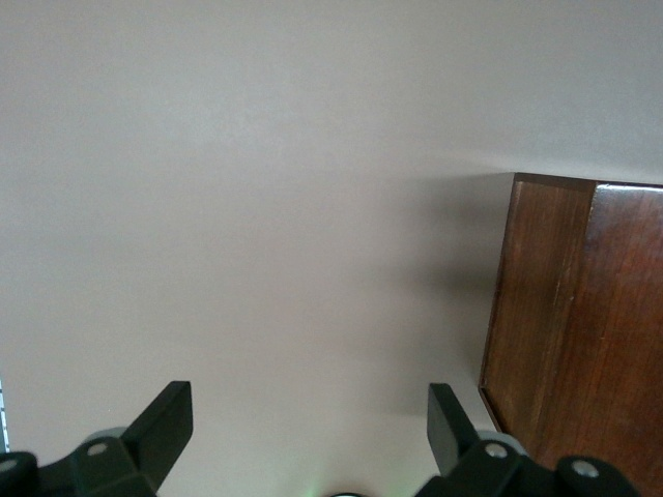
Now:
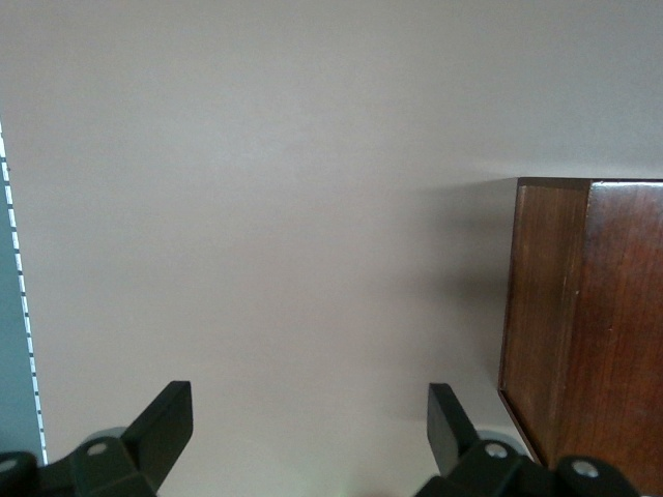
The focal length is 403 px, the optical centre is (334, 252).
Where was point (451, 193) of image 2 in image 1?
[445, 184]
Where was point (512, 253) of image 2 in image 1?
[503, 250]
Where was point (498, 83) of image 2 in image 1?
[502, 71]
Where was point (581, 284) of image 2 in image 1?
[577, 290]
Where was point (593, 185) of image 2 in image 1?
[598, 188]
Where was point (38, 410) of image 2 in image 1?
[0, 389]
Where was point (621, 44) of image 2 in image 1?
[631, 38]
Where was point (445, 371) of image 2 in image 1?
[428, 366]
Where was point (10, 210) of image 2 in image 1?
out of view
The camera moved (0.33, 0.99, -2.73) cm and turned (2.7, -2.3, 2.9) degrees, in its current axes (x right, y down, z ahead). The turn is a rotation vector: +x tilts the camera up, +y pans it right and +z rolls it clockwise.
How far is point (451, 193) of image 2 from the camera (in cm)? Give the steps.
Match in image 1: (445, 184)
Lens distortion: small
Without the rotation = (445, 184) rotated by (-2.7, 2.3, -2.9) degrees = (459, 197)
Shift in x = 459 - 451 = 8 px, too small to triangulate
Estimated depth: about 60.5 cm
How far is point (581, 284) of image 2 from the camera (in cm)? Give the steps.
Match in image 1: (577, 290)
Lens distortion: small
Without the rotation = (577, 290) rotated by (-2.7, 2.3, -2.9) degrees = (603, 297)
Shift in x = 603 - 581 = 22 px
Pixels from centre = 603 - 334 = 269 px
Depth = (focal length * move right - pixels from centre * move ahead) / shift = (403 * 0.33 - 269 * (-2.73)) / 22 = (132.99 - (-734.37)) / 22 = 867.36 / 22 = 39.4 cm
